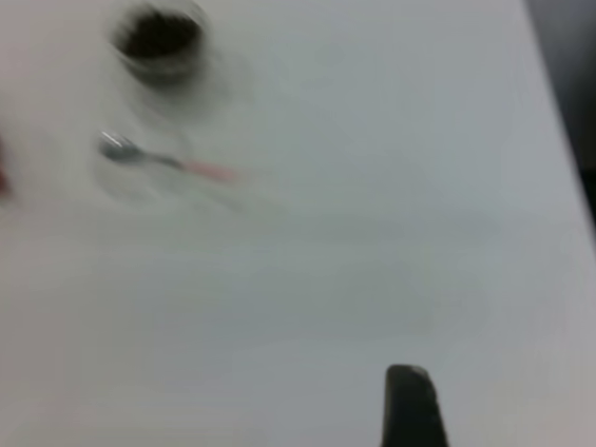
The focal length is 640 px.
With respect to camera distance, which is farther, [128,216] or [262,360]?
[128,216]

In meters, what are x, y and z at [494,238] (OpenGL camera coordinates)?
(0.162, -0.013, -0.534)

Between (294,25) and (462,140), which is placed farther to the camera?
(294,25)

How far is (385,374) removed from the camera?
1.551 feet

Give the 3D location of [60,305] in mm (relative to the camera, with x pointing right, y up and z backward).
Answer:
(-186, -64, -504)

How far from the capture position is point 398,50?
64.0 cm

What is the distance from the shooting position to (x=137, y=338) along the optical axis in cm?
49.0

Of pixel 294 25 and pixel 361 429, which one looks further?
pixel 294 25

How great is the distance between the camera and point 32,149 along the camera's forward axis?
57.7 centimetres

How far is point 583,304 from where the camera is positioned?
19.86 inches

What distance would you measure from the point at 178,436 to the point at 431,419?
0.39m

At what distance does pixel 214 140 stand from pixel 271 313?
17.7 centimetres

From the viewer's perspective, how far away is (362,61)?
2.074 feet

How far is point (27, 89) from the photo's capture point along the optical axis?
2.001ft

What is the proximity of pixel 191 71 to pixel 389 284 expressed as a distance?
10.23 inches

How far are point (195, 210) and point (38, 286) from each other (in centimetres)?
13.8

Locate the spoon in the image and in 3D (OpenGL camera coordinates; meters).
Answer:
(164, 161), at (-0.119, 0.055, -0.572)

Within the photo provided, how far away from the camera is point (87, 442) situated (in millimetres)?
453
